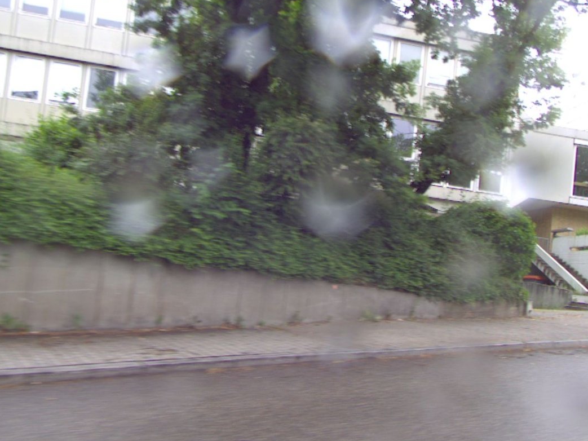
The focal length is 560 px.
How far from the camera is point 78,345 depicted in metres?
6.65

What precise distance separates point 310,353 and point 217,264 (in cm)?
252

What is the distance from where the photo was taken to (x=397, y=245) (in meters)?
12.6

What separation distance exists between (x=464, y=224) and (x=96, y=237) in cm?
992

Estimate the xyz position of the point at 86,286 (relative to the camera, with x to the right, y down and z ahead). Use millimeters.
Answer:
(-3027, 919, 7822)

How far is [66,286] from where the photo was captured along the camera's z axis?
25.1ft

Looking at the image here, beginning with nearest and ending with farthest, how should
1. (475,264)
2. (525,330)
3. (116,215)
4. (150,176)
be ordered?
(116,215), (150,176), (525,330), (475,264)

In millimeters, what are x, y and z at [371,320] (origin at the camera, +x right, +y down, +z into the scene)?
(1474, 1853, 10779)

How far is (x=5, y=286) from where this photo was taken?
717 cm

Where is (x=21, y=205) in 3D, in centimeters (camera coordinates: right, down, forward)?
(-382, -21, 747)

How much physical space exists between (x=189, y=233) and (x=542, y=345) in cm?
633

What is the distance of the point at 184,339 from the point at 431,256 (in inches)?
278

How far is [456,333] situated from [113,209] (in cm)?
623

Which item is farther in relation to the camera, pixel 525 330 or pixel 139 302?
pixel 525 330

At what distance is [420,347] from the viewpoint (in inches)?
334

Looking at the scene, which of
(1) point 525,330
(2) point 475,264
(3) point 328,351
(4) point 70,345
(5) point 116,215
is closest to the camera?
(4) point 70,345

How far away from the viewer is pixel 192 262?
8.76m

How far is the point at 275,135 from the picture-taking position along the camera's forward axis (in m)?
10.3

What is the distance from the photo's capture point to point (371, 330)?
31.4ft

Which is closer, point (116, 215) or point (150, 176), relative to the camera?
point (116, 215)

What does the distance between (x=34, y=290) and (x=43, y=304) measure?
224 millimetres

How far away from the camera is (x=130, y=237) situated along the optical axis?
8210mm

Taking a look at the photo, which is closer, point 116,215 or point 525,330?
point 116,215
